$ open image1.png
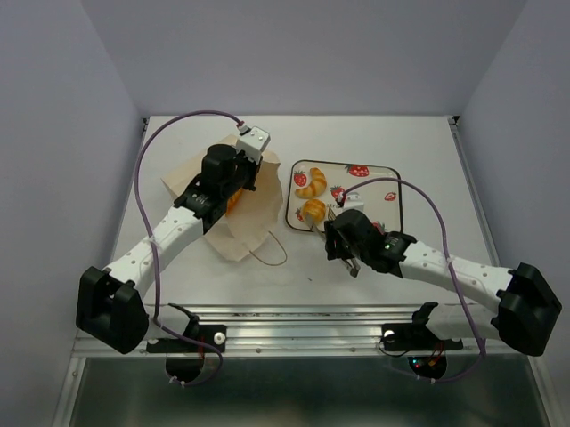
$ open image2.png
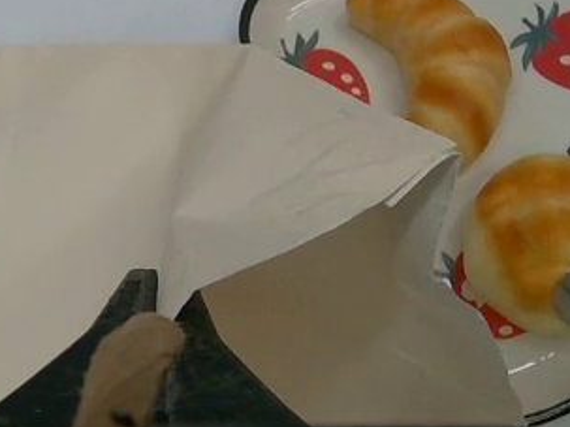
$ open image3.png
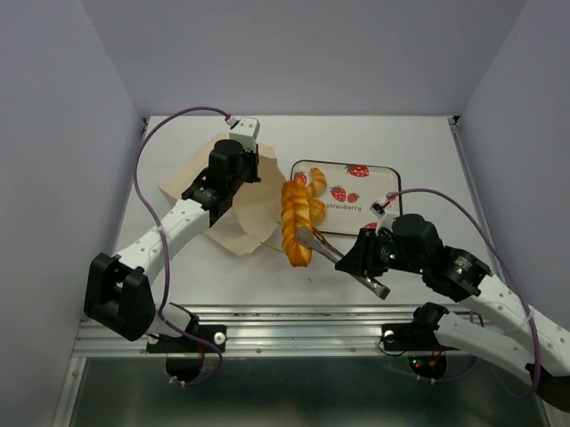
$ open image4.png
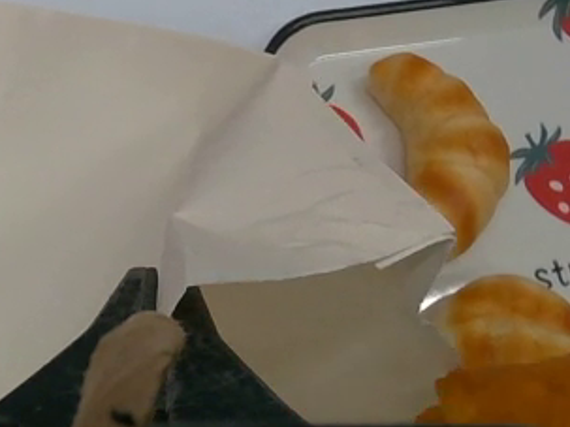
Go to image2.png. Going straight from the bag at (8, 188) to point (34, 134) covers 3.3 centimetres.
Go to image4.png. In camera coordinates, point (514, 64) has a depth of 43.2 centimetres.
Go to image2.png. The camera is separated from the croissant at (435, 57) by 36.2 centimetres.
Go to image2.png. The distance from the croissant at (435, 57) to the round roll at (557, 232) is 10.1 centimetres.
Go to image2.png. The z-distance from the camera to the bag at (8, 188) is 35.3 centimetres.
